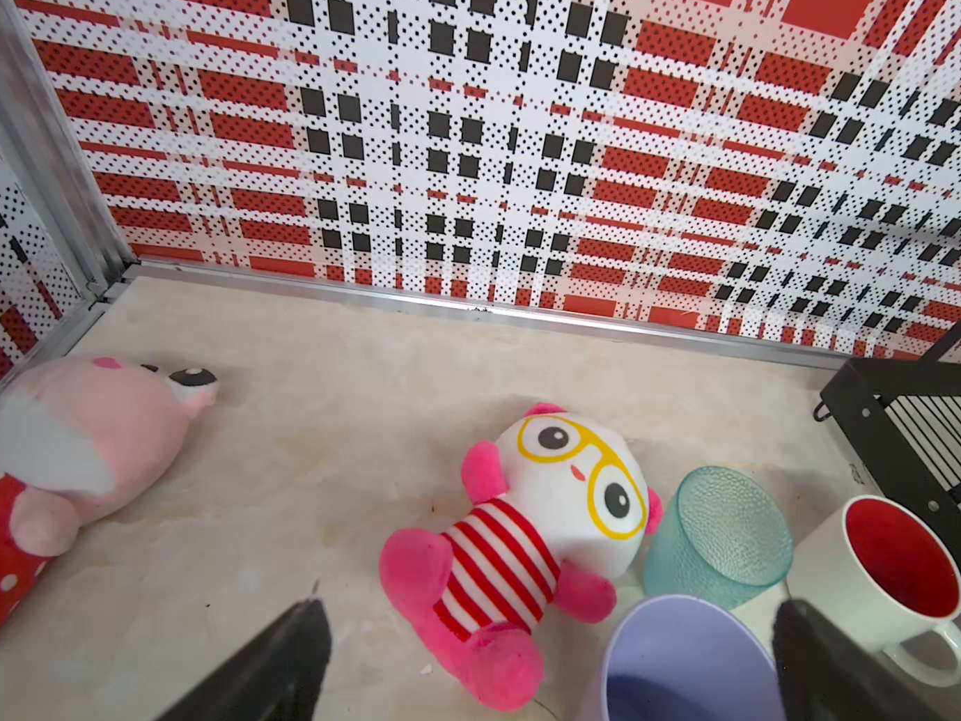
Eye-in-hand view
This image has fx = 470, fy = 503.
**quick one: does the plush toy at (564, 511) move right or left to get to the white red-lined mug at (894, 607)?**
right

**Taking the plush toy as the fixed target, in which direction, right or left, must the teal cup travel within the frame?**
left

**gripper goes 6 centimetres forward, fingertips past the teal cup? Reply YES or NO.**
NO

